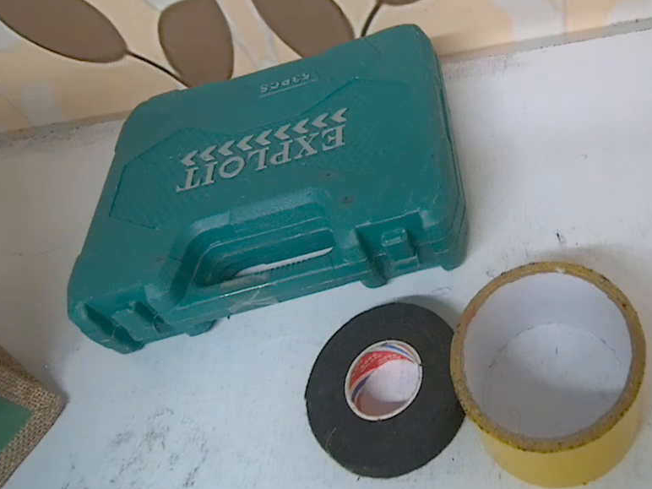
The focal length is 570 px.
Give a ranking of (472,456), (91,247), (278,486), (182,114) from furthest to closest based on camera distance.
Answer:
(182,114), (91,247), (278,486), (472,456)

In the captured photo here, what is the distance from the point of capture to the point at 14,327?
0.494m

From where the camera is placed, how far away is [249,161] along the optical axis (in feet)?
1.306

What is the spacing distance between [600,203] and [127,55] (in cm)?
44.3

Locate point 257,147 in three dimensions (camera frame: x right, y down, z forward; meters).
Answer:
(-0.041, -0.061, 0.405)

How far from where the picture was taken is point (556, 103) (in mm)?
413

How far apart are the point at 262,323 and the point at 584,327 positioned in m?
0.210

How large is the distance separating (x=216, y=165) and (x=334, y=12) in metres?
0.186

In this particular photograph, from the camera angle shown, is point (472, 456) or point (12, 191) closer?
point (472, 456)

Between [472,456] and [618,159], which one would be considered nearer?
[472,456]

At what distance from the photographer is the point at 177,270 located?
378mm

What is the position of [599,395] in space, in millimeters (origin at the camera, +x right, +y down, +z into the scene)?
(142, 74, 272)

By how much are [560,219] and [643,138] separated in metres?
0.087

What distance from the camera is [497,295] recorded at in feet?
0.912

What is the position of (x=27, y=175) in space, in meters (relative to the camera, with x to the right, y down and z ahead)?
(-0.271, -0.062, 0.627)

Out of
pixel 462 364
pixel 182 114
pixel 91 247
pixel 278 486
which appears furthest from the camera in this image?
pixel 182 114

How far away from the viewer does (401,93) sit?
0.380m

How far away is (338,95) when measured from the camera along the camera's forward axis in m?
0.406

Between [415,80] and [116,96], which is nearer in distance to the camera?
[415,80]

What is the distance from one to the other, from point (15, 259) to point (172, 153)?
19.5cm

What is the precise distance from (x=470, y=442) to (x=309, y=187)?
0.169 metres

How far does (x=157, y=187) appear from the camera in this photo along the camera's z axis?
1.377 feet

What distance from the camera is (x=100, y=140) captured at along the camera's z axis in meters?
0.622
